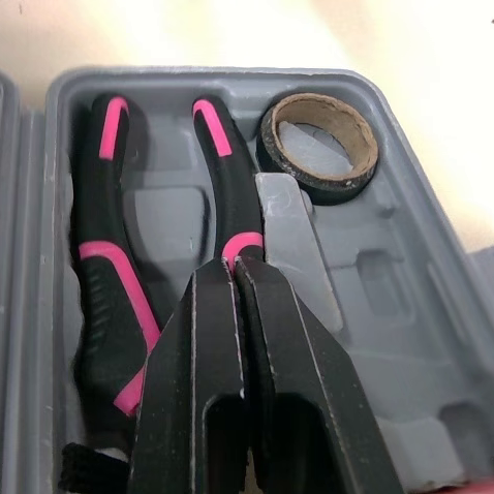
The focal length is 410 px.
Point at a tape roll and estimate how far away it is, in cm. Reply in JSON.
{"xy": [327, 113], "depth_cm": 14.0}
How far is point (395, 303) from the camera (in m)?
0.12
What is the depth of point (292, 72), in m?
0.14
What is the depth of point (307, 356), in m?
0.06
